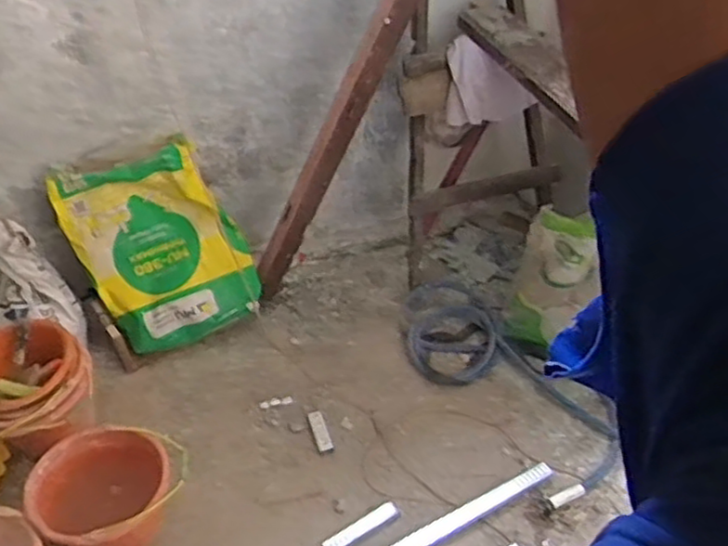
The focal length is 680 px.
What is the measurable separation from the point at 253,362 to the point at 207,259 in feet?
1.009

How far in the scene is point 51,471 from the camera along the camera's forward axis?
1.450 metres

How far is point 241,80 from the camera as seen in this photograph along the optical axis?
1829mm

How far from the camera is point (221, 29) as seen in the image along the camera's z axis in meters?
1.723

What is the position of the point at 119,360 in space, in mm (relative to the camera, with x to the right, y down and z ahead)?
(-662, 237, 1851)

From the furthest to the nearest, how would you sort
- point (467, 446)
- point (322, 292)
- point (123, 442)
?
point (322, 292) → point (467, 446) → point (123, 442)

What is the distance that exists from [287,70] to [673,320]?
172.4 centimetres

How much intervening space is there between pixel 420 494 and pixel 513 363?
437mm

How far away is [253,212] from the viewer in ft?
6.912

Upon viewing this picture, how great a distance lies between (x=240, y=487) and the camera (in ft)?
5.288

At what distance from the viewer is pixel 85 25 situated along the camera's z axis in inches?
61.80

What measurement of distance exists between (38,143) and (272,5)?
68.1cm

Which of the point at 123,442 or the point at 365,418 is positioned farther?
the point at 365,418

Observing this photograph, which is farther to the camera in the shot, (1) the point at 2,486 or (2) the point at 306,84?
(2) the point at 306,84

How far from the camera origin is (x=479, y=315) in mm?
1919

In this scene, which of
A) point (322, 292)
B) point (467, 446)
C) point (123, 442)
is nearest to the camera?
point (123, 442)

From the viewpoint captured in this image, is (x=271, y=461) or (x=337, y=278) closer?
(x=271, y=461)

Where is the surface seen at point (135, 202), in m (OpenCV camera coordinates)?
(-0.594, -0.182, 1.775)

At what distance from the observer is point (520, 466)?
163.4cm

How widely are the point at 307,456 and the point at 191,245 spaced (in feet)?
2.112

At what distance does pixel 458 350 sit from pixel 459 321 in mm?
86

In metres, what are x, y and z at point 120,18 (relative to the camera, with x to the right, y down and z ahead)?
(-0.558, -0.583, 1.566)

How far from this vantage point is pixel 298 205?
1840mm
